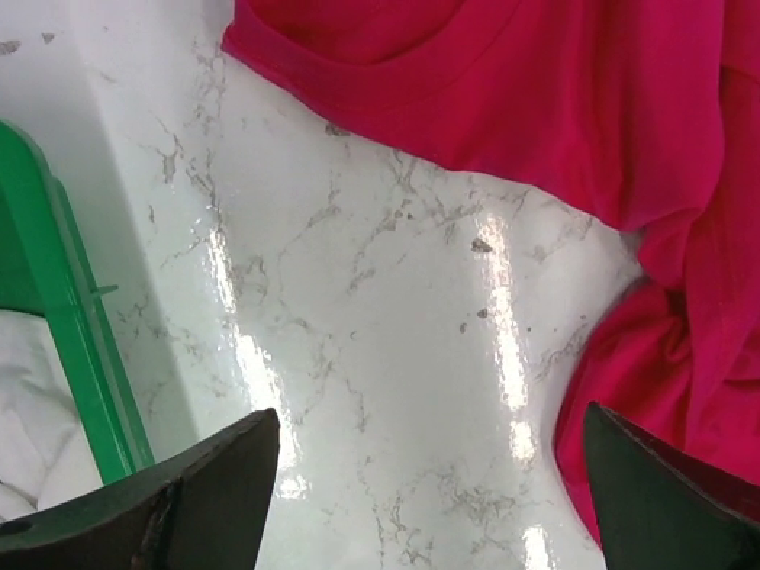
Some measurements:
hmm, the red cloth at (721, 125)... left of my hand or right? Return JSON. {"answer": "right"}
would 80 millimetres of forward travel leave the gripper short of the red cloth at (721, 125)
Return JSON. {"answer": true}
